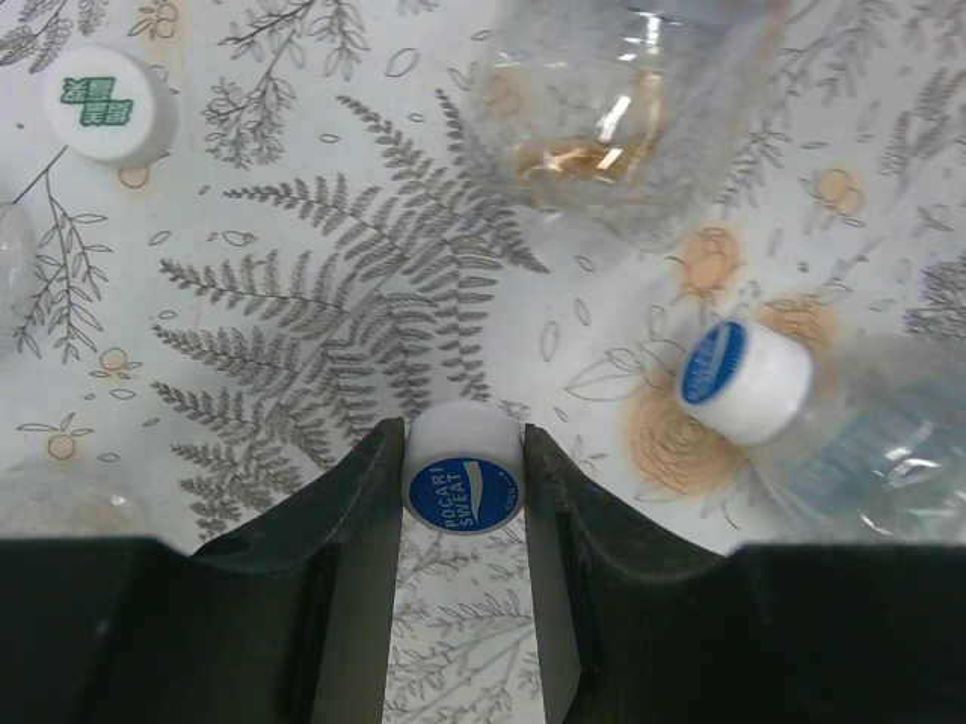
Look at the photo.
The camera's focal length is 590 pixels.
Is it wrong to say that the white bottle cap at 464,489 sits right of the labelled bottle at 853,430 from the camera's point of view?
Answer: yes
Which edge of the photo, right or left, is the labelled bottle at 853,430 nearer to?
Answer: right
